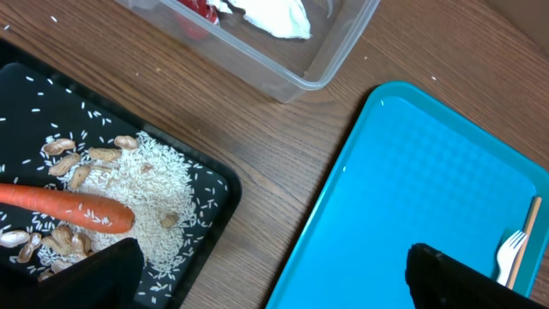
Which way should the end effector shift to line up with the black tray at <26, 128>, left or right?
Left!
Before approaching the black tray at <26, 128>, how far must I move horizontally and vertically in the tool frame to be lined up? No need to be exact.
Shift 0.24 m left and 0.02 m down.
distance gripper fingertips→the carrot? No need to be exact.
Estimated at 0.24 m.
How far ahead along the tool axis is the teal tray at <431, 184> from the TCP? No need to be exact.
0.23 m.
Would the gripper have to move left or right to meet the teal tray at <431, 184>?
The teal tray at <431, 184>? right.
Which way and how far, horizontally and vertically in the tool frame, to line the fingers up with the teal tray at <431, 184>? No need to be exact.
It's 0.20 m right and 0.12 m down in the gripper's frame.
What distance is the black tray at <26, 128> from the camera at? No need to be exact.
Roughly 0.27 m from the viewpoint.
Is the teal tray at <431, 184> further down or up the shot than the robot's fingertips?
The teal tray at <431, 184> is further up in the shot.
